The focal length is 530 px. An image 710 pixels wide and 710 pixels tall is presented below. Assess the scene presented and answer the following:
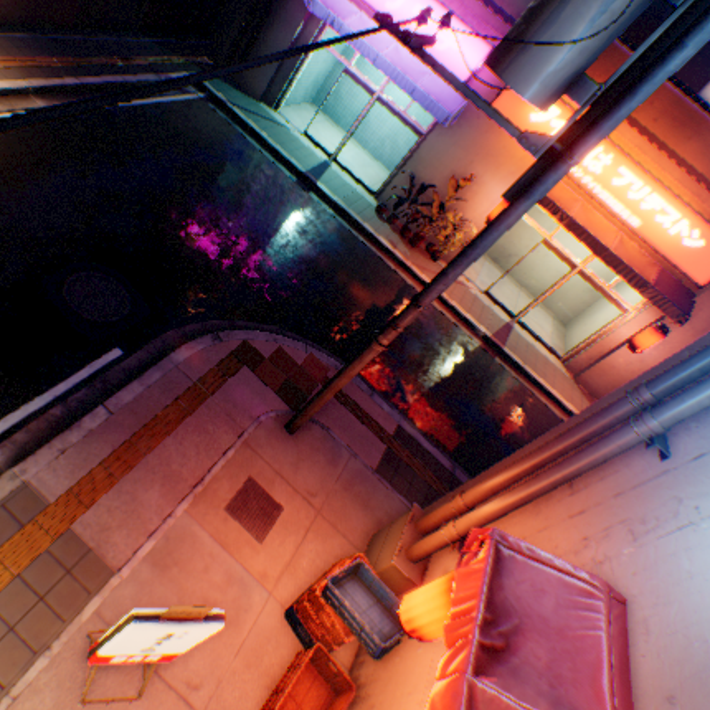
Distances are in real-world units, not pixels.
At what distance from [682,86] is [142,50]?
13.7m

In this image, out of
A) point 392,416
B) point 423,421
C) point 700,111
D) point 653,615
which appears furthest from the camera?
point 700,111

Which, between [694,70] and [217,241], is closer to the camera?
[217,241]

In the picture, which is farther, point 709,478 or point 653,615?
point 709,478

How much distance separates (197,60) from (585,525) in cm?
1602

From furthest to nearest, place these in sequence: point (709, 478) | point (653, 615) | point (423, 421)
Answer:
point (423, 421) > point (709, 478) > point (653, 615)

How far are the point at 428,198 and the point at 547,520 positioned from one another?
1184cm

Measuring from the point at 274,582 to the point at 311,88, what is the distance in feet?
53.1

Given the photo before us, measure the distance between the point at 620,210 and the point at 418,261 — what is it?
17.0 feet

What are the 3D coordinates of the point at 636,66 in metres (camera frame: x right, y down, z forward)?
(2.54, -2.67, 5.06)

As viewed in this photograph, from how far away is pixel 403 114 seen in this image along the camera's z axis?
1509 centimetres

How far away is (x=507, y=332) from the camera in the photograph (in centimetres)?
1615

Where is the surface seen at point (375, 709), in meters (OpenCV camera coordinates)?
(0.16, 3.63, 5.80)

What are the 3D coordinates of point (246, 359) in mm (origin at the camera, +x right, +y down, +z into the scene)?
(-1887, 46, 8854)

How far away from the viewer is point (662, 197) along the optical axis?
45.6ft

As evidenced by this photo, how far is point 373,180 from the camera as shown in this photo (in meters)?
17.5

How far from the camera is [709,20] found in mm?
4614

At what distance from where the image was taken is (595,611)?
4158 mm

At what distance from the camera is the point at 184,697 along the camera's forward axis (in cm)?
546

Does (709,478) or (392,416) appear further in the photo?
(392,416)

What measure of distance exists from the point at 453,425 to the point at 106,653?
8.55 metres

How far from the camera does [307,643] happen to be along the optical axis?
6.57 m

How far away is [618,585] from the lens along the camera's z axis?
4.55 metres
